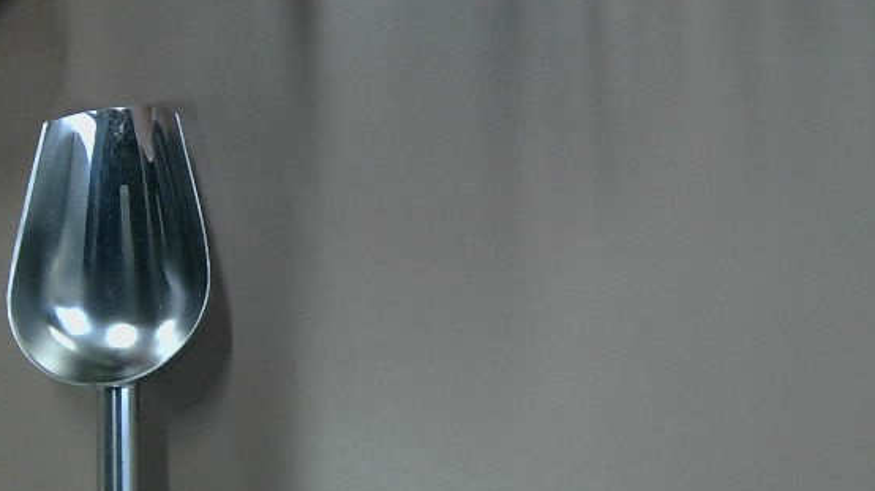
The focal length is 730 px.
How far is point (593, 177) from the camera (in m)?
0.39
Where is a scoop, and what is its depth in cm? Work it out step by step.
Location: (108, 278)
Edge pixels: (11, 326), (169, 358)
Size in the image = sqrt((169 - 11)^2 + (358 - 326)^2) = 161 px
Real size ≈ 7.5 cm
Depth = focal length * real size / size in the image = 730 * 7.5 / 161 = 34.0 cm
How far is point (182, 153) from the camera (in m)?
0.37
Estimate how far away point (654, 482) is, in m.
0.38
